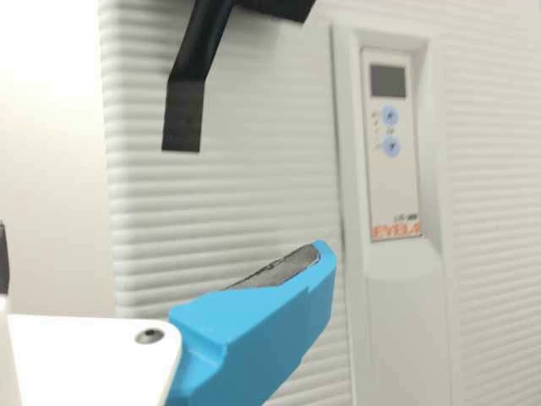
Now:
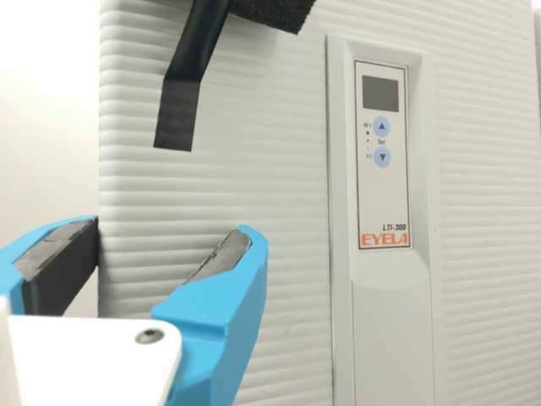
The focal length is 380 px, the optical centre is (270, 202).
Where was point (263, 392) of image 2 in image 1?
out of view
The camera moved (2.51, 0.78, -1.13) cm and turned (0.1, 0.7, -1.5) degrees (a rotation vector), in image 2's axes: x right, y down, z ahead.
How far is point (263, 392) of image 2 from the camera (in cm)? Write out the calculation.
Same point in image 1: out of view, so can't triangulate
Estimated depth ≈ 13.2 cm
